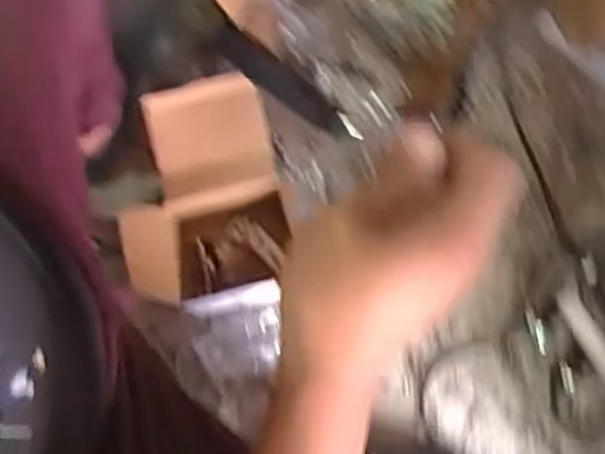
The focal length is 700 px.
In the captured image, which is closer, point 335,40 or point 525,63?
point 335,40

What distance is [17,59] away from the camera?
0.567 metres

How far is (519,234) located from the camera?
2.971ft

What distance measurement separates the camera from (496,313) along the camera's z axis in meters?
0.908

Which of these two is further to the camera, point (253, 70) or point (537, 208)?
point (537, 208)

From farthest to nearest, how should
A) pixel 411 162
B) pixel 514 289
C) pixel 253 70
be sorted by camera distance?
pixel 514 289 → pixel 253 70 → pixel 411 162

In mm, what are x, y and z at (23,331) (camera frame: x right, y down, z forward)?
(-154, 58, 391)

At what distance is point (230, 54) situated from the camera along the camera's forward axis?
0.822 metres

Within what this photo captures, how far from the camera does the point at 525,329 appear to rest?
35.01 inches

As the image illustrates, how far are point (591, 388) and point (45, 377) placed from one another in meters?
0.698

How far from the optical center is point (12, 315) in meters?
0.390

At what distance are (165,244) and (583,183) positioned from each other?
0.591m

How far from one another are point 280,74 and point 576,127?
430mm

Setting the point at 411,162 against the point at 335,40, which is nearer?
the point at 411,162

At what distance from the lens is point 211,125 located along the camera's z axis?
0.864 metres

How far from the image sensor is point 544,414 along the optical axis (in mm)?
881

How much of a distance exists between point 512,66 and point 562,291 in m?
0.305

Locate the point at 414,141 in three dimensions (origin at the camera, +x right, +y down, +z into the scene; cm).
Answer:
(5.2, -3.9, 32.4)

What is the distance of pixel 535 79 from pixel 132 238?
1.848 feet

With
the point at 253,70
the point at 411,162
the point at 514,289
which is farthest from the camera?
the point at 514,289

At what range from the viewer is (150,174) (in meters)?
0.959

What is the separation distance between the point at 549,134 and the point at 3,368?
82.6cm

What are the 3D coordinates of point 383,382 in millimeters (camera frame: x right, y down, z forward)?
(107, 205, 921)
